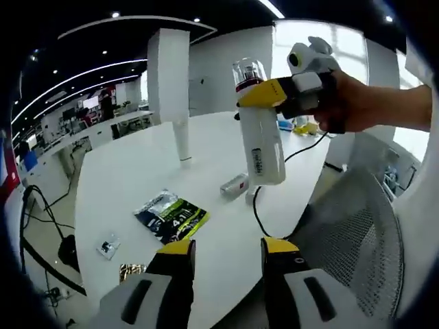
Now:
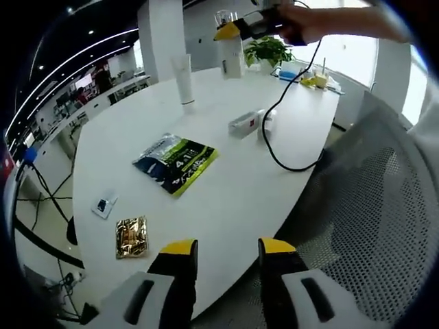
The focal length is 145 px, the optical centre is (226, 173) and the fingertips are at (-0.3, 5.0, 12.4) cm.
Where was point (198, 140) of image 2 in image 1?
[192, 202]
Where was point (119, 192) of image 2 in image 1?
[122, 238]
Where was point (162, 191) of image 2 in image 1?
[160, 245]
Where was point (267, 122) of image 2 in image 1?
[255, 185]
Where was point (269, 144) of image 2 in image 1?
[256, 207]
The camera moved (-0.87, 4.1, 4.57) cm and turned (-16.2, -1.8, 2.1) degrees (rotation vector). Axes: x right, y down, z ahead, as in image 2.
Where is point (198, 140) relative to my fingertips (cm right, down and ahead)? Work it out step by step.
Same point in image 1: (192, 202)
Lens distortion: small
Corrected for the turn = (192, 202) rotated by (16.2, 1.8, -2.1) degrees = (198, 162)
Disparity in y = 162 - 140 = 22 px
Pixels from centre = 162 - 173 = -11 px
Depth = (focal length · move down - pixels from centre · move ahead) / disparity = (145 · 4.1 - (-11) · 4.57) / 22 = (594.5 - (-50.27)) / 22 = 644.77 / 22 = 29.3 cm
Right of the camera = (x - centre x) · depth / focal length = (198 - 226) · 29.3 / 145 = -5.7 cm
Down from the camera = (y - centre y) · depth / focal length = (140 - 173) · 29.3 / 145 = -6.7 cm
From the fingertips = (right, down, depth) - fingertips = (-5.7, -6.7, 29.3) - (-0.3, 5.0, 12.4) = (-5.4, -11.7, 16.9) cm
Between the fingers? no
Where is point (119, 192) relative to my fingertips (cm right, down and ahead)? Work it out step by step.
Same point in image 1: (122, 238)
Lens distortion: too large to triangulate
Estimated depth ≈ 21.7 cm
Right of the camera ≈ -20.0 cm
Down from the camera ≈ 3.7 cm
From the fingertips = (right, down, depth) - fingertips = (-20.0, 3.7, 21.7) - (-0.3, 5.0, 12.4) = (-19.7, -1.3, 9.3) cm
Between the fingers? no
